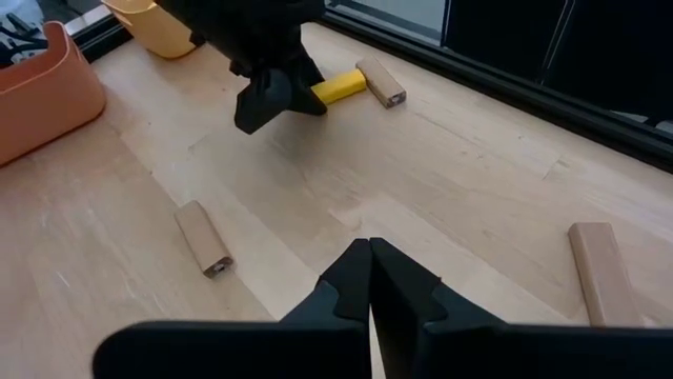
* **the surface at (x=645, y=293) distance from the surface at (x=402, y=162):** 20.0 centimeters
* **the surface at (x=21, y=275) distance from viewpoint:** 32.4 centimeters
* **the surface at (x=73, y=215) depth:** 35.6 centimeters
